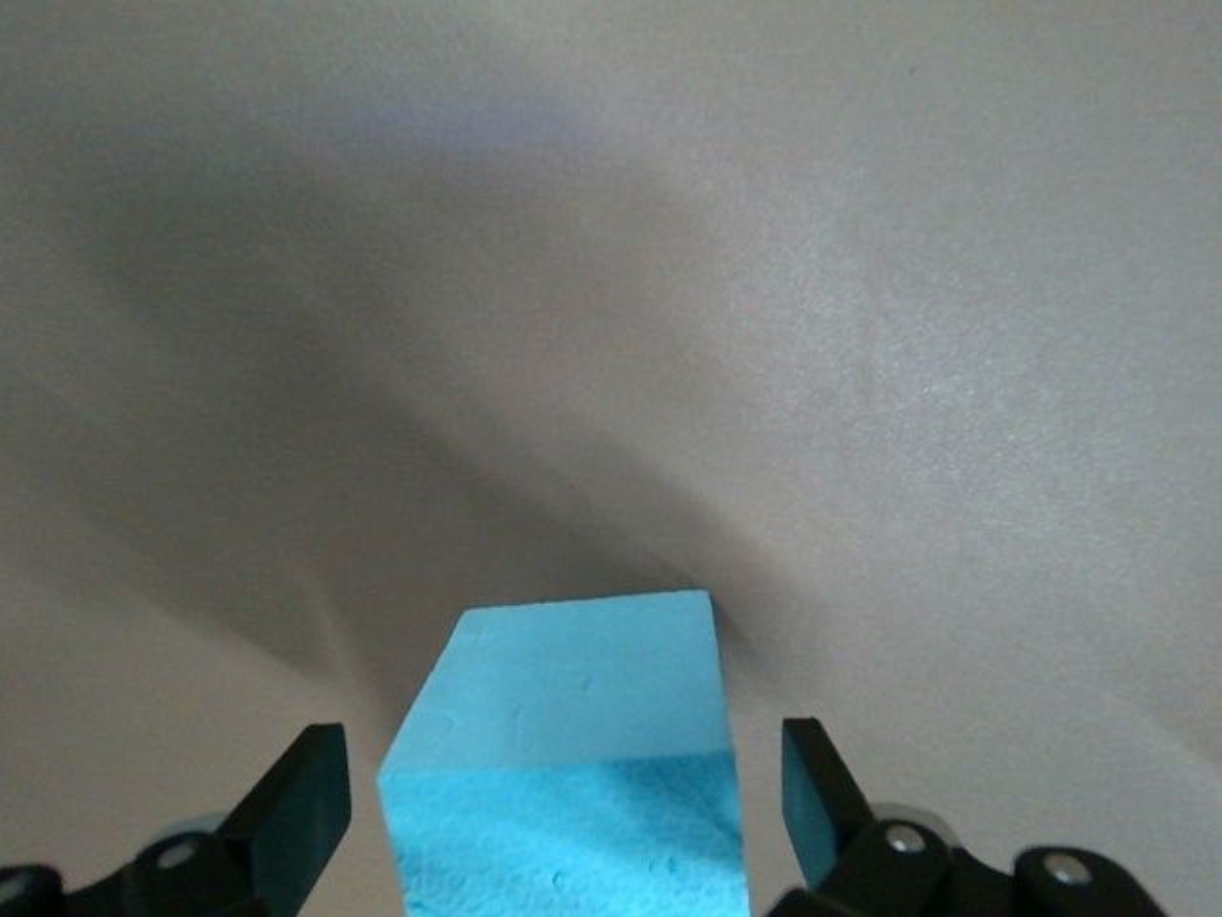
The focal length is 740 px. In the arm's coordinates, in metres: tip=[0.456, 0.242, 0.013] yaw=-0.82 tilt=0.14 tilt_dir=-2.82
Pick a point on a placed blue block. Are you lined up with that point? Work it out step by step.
Placed blue block: at (558, 774)
Spot straight below the gripper: (566, 730)
Offset right in the image: about 0.004 m
Offset up in the image: about 0.021 m (measured in the arm's xy plane; from this camera angle, the point appears below the landing spot)
Image right, in the arm's axes = (cos(yaw), sin(yaw)) = (cos(-0.82), sin(-0.82)) = (0.682, -0.731)
Image up, in the arm's axes = (-sin(yaw), cos(yaw)) = (0.731, 0.682)
Move = offset right * image right + offset up * image up = 0.004 * (0.682, -0.731) + 0.021 * (0.731, 0.682) = (0.018, 0.011) m
Goal = tip + move = (0.456, 0.242) + (0.018, 0.011) = (0.474, 0.253) m
Length of the move = sqrt(0.018^2 + 0.011^2) = 0.021 m
Lined up (within 0.02 m)? 0.021 >= 0.02, so no
